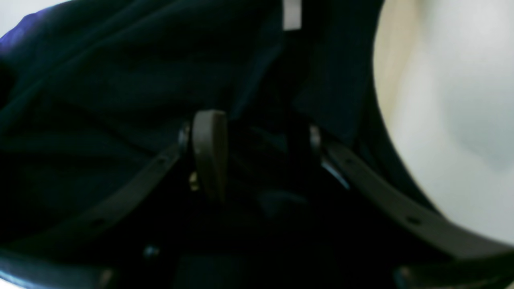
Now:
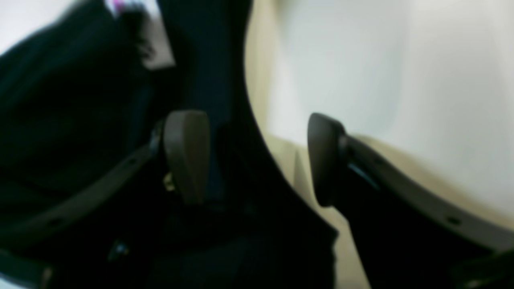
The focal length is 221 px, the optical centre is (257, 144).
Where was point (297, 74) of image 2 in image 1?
[438, 52]
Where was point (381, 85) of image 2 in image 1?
out of view
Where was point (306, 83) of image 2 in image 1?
[448, 65]
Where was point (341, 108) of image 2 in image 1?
[493, 101]
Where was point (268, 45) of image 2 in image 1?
[404, 17]
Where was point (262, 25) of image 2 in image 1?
out of view
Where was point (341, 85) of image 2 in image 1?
[494, 72]
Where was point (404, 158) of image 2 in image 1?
out of view
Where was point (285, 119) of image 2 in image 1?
[417, 104]
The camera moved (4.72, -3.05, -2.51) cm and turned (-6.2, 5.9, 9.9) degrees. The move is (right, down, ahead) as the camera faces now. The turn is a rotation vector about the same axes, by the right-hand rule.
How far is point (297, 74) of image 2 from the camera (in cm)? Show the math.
Match in image 1: (438, 52)
Lens distortion: small
With the camera's turn undone = (438, 52) rotated by (6.2, -5.9, -9.9) degrees = (392, 2)
Parallax in x = 392 - 297 = 95 px
Pixels from centre = 392 - 257 = 135 px
Depth = (focal length * move right - pixels from centre * move ahead) / parallax = (221 * 4.72 - 135 * (-2.51)) / 95 = (1043.12 - (-338.85)) / 95 = 1381.97 / 95 = 14.5 cm
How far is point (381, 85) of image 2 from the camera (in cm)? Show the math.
Match in image 1: out of view, so can't triangulate
Depth by eye ≈ 14.2 cm
